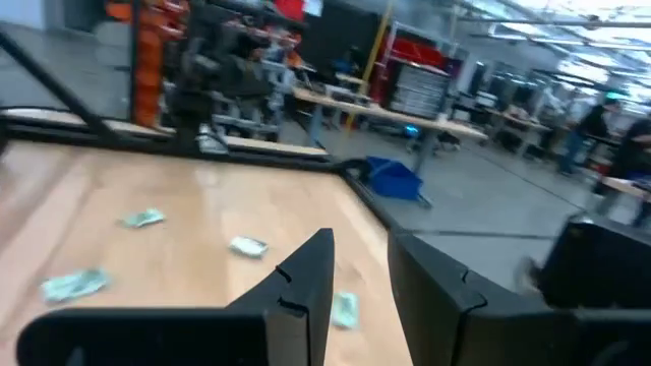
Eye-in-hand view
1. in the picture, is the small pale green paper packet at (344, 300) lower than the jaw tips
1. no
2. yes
2
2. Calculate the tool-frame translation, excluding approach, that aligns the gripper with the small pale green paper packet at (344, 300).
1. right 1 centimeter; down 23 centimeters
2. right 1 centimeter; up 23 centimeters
1
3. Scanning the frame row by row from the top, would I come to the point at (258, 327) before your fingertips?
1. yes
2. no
2
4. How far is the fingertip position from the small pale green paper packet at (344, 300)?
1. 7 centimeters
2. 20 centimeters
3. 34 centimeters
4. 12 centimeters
3
